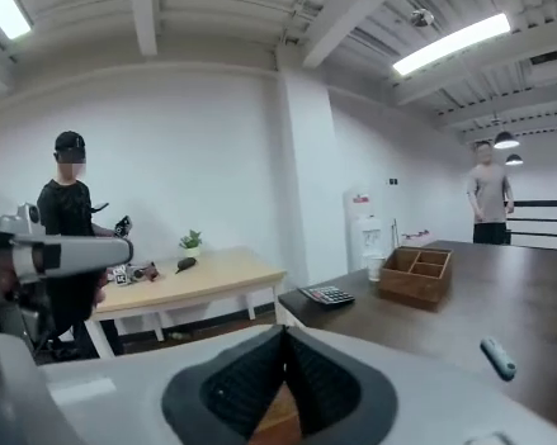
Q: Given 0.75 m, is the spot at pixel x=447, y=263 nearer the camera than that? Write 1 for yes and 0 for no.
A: 1
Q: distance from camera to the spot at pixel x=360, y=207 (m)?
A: 2.1 m
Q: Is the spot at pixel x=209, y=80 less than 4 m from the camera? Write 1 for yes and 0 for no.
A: 1
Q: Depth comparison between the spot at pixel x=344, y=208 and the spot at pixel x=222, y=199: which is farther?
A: the spot at pixel x=344, y=208
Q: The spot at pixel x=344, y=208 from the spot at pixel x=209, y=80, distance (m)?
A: 2.0 m
